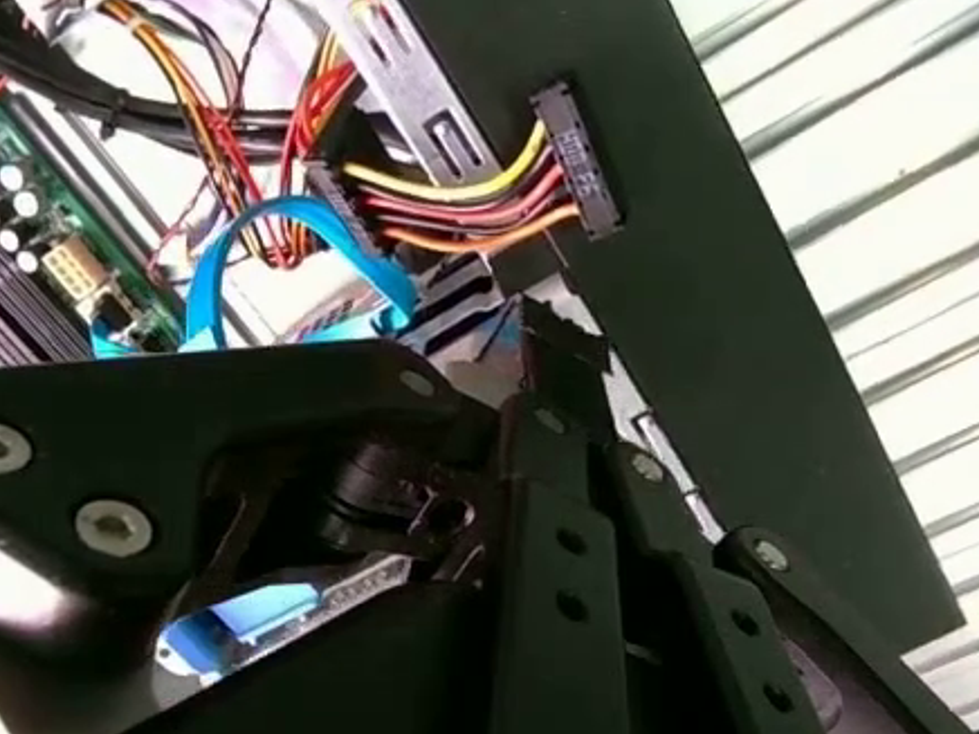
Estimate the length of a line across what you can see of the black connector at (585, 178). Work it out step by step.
Real span ≈ 2.5 cm
Edges: (547, 88), (609, 235)
Span in pixels = sqrt((609 - 547)^2 + (235 - 88)^2) = 160 px
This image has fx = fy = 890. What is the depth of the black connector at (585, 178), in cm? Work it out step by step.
Depth = focal length * real span / span in pixels = 890 * 2.5 / 160 = 13.9 cm
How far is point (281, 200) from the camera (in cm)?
19.3
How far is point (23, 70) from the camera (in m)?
0.238
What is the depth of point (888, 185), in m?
0.331
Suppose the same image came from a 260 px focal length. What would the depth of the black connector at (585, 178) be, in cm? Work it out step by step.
Depth = focal length * real span / span in pixels = 260 * 2.5 / 160 = 4.1 cm
